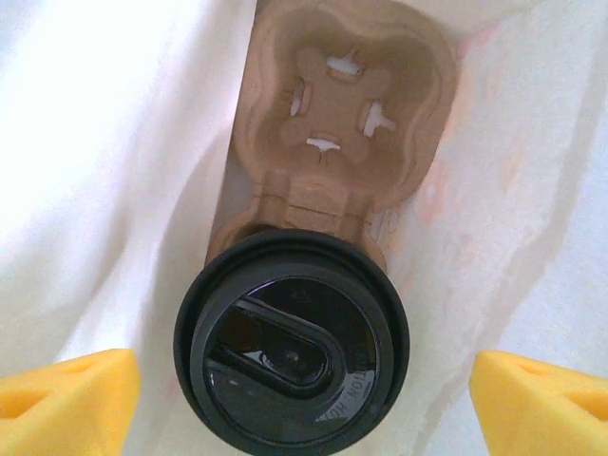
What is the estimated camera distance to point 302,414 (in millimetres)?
136

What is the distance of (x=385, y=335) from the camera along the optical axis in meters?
0.13

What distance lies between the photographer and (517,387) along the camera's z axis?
0.07 metres

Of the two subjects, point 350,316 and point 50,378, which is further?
point 350,316

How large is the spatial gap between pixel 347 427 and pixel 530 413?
80mm

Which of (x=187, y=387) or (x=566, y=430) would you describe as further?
(x=187, y=387)

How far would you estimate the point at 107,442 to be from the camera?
8.1cm

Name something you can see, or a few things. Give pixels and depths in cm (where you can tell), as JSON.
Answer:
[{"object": "takeout coffee", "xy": [289, 342], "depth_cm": 13.3}, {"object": "cardboard carrier", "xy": [342, 104]}]

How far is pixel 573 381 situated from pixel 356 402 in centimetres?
7.8

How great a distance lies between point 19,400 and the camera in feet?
0.23

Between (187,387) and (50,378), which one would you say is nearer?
(50,378)

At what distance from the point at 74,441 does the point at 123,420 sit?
0.060 feet

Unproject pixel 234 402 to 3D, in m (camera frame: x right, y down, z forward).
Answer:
(-0.024, 0.063, 0.135)

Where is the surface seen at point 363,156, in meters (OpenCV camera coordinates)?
(0.039, -0.044, 0.229)

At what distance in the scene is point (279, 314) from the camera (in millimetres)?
131

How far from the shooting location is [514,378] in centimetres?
7.6

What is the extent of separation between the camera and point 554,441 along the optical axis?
2.55 inches
